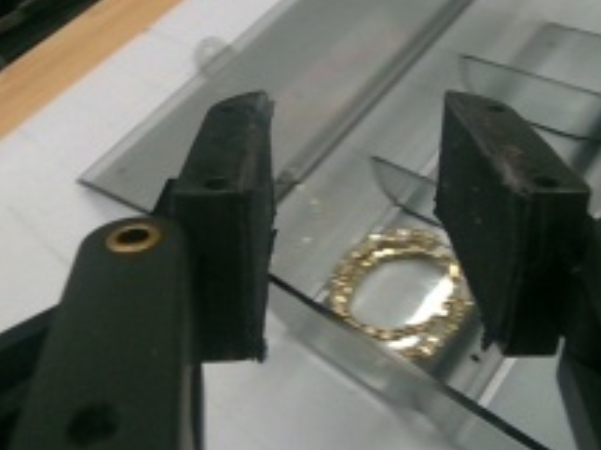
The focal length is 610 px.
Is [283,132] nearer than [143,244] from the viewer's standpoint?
No

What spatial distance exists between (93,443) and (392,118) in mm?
195

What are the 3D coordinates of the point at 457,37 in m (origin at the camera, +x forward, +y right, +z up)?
(0.241, 0.064, 0.077)

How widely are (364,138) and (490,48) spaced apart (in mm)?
62

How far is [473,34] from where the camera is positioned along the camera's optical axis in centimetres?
23.9

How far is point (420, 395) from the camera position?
0.177 meters

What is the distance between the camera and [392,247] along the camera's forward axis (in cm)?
20.4

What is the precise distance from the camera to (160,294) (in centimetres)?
6.8

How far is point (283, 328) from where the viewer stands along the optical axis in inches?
8.02

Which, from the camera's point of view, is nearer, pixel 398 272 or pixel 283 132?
pixel 398 272

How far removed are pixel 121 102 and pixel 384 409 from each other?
197 mm

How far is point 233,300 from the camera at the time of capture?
8.4 centimetres

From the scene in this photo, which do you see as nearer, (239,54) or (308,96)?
(308,96)

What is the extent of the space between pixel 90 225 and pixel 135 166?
0.104 feet

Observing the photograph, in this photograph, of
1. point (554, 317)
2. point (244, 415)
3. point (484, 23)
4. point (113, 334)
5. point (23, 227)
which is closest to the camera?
point (113, 334)

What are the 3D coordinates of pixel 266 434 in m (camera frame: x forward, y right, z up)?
(0.188, -0.010, -0.063)

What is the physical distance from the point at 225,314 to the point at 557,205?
47mm

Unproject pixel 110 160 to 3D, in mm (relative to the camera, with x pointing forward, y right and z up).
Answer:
(276, -86, 29)

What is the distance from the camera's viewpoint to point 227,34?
0.293 metres

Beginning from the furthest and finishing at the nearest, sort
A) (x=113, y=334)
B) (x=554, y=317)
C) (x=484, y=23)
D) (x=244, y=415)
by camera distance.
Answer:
(x=484, y=23)
(x=244, y=415)
(x=554, y=317)
(x=113, y=334)

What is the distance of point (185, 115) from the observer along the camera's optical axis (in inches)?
10.75

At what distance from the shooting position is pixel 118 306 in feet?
0.216

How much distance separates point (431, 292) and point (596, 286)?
119 millimetres
